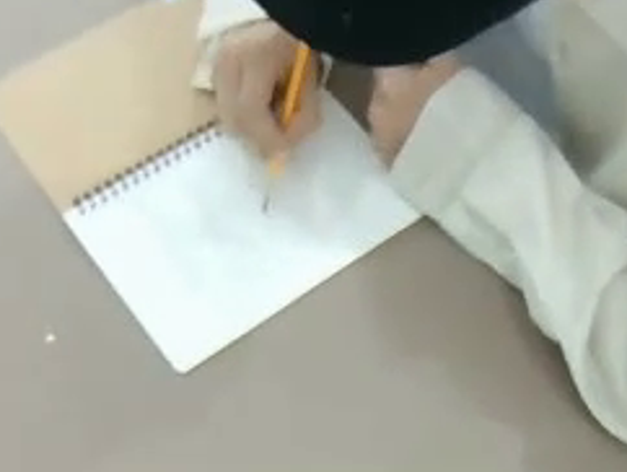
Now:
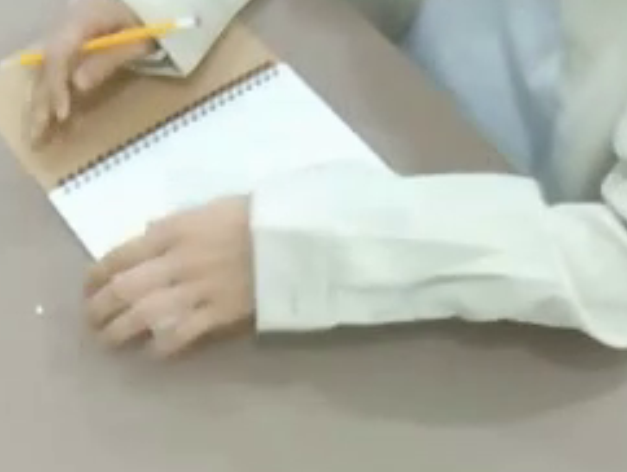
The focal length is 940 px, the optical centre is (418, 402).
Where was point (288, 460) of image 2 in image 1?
out of view
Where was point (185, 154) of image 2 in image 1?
[207, 171]
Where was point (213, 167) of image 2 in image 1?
[237, 185]
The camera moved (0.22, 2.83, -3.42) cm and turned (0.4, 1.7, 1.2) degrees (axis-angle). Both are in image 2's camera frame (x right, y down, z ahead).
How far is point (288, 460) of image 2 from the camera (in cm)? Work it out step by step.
In image 1: out of view, so can't triangulate
Depth ≈ 57.5 cm
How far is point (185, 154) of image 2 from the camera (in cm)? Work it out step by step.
In image 1: (207, 171)
Lens distortion: too large to triangulate
Depth ≈ 64.2 cm
